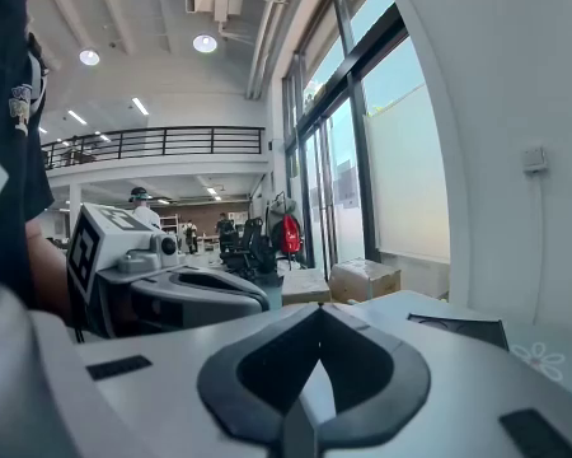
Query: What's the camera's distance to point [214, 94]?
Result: 4.45 m
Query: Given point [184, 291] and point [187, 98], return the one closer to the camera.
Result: Point [184, 291]
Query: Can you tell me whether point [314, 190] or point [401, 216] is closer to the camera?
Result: Point [401, 216]
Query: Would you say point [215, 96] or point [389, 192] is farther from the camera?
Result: Point [215, 96]
